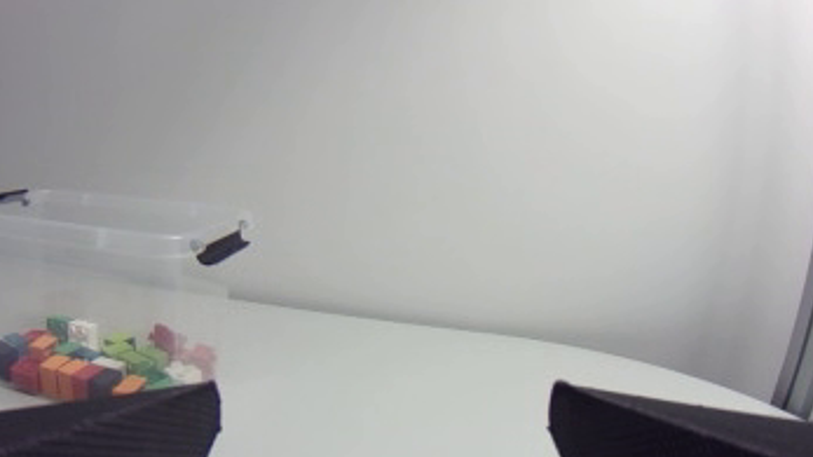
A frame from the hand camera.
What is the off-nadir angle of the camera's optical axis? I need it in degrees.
82 deg
